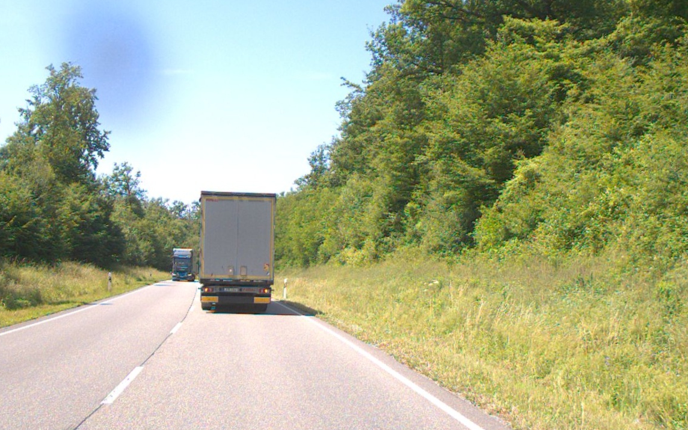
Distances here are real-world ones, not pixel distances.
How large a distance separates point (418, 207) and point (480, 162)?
17.9 metres

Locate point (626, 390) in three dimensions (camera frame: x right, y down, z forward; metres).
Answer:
(3.36, 2.00, 11.66)

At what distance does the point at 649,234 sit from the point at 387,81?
38283 millimetres

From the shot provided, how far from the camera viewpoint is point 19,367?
1463 cm

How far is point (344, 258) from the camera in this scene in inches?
3100

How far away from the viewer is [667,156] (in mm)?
29033

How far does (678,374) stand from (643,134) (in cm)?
2031

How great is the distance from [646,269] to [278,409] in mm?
13323

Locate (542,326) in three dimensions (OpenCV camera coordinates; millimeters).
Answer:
(3856, 2083, 19032)

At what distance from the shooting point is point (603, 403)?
12.0 meters

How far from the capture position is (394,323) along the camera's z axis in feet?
93.3

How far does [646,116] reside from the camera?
99.2ft

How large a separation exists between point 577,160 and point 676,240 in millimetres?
11754

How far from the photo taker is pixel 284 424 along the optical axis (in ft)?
31.5

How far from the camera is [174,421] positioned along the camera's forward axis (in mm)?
9605

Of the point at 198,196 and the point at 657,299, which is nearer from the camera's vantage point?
the point at 657,299

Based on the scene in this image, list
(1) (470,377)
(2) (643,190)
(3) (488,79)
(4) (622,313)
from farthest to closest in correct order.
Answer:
(3) (488,79) > (2) (643,190) > (4) (622,313) > (1) (470,377)

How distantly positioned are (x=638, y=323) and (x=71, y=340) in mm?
11445

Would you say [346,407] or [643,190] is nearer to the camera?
[346,407]

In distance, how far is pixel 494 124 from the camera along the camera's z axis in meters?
41.5

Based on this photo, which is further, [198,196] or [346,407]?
[198,196]

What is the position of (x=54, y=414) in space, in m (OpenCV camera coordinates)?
(-3.03, 1.99, 9.93)

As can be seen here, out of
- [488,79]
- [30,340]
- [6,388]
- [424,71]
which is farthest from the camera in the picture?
[424,71]
